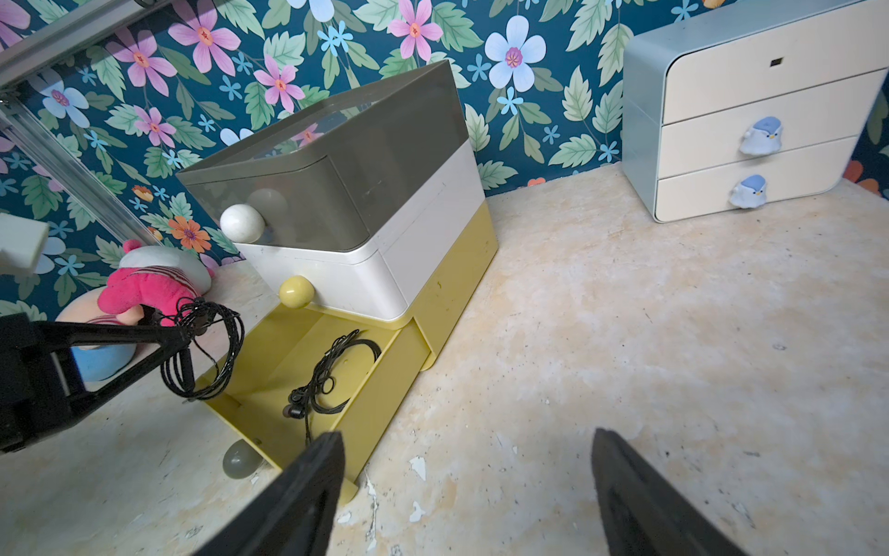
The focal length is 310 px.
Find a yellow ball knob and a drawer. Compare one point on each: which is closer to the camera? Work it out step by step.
Yellow ball knob: at (297, 290), depth ~ 28.0 cm
Drawer: at (801, 172), depth ~ 32.0 cm
Depths: 28.0 < 32.0
Closer: yellow ball knob
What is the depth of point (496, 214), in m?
0.498
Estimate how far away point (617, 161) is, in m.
0.537
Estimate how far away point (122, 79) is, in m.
0.514
